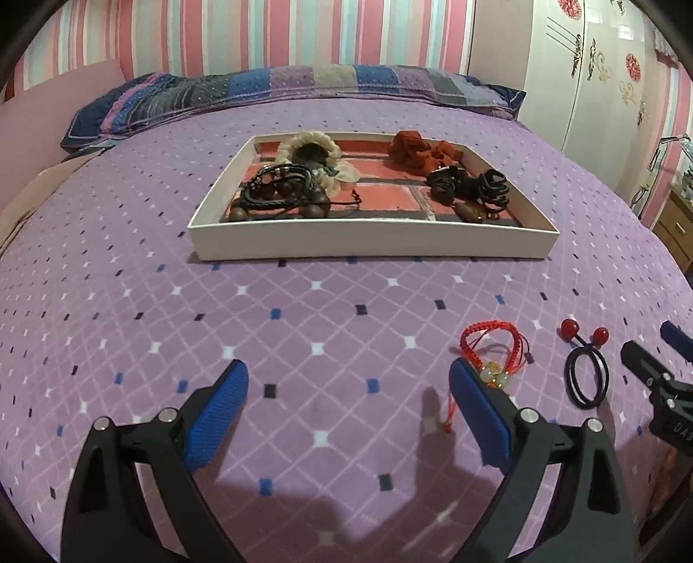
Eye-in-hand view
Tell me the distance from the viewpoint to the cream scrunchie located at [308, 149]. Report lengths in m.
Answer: Roughly 0.274 meters
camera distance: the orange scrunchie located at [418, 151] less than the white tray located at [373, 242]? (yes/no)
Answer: No
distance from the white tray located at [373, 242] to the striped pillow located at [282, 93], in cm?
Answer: Roughly 91.9 centimeters
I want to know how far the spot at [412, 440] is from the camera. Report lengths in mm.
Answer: Roughly 110 millimeters
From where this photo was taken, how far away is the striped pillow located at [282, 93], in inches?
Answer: Roughly 30.4 inches
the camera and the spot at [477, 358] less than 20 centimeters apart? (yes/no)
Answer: Yes
